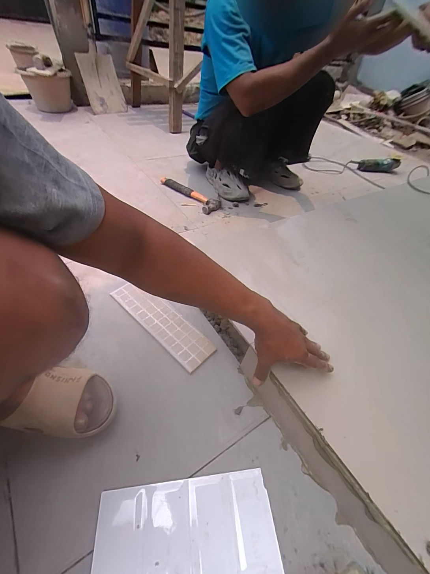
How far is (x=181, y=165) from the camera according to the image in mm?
1224

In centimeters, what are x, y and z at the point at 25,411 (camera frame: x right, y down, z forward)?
(-28.3, 18.6, 38.3)

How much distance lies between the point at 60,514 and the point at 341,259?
748 millimetres

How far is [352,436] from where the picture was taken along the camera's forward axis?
0.399 metres

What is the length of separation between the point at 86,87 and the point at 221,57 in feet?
3.792

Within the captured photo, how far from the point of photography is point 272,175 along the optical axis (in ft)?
3.800

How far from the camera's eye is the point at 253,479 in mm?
409

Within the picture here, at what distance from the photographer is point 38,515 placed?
365 mm

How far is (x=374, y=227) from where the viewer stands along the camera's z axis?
81.1cm

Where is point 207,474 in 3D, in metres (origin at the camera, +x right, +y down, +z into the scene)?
(-0.012, 0.299, 0.410)

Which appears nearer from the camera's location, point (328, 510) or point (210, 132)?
point (328, 510)

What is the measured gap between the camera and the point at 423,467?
0.379 metres

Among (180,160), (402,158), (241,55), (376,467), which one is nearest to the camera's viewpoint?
(376,467)

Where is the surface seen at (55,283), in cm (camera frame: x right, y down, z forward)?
(-11.1, -0.2, 17.9)

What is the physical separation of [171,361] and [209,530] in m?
0.272

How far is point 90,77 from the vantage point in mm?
1403

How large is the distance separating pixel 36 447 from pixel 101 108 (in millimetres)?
1768

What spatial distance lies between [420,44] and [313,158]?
2.800 feet

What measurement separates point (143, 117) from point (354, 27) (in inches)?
51.58

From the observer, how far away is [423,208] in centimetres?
88.6

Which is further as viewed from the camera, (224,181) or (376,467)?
(224,181)

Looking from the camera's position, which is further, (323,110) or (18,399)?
(323,110)

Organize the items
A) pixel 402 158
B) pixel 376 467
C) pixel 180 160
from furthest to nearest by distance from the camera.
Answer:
1. pixel 402 158
2. pixel 180 160
3. pixel 376 467
